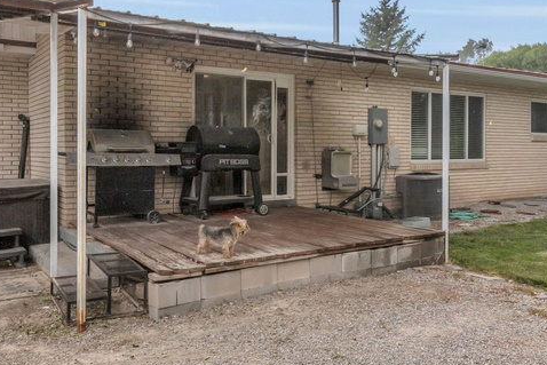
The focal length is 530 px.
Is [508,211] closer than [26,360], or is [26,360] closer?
[26,360]

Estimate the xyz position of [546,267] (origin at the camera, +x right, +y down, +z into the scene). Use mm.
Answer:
(2965, 909, 5677)

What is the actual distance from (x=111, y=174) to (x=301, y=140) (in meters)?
2.97

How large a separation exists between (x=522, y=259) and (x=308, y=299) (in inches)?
116

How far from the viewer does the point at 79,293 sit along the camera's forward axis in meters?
3.94

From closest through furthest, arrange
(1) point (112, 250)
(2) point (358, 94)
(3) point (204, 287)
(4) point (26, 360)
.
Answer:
(4) point (26, 360) < (3) point (204, 287) < (1) point (112, 250) < (2) point (358, 94)

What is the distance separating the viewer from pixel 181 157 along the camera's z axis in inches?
271

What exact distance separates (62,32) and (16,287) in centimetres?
303

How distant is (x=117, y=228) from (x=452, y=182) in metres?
6.74

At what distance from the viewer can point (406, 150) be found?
9644 mm

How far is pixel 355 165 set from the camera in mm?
8844

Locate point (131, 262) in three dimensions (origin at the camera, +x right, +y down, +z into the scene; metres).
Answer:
(-1.27, 0.71, 4.84)

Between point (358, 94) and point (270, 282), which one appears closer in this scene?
point (270, 282)

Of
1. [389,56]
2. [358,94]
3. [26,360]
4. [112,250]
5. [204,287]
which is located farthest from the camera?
[358,94]

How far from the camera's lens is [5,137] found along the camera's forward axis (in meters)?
8.04

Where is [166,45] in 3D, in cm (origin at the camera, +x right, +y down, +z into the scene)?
(-143, -185, 709)

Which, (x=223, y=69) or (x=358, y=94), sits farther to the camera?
(x=358, y=94)

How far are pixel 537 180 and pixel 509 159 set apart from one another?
124cm

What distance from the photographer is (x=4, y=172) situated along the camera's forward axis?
807 cm

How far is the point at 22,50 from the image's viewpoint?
25.3 feet

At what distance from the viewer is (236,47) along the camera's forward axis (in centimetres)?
613

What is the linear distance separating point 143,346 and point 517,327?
106 inches

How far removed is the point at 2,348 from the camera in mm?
3641
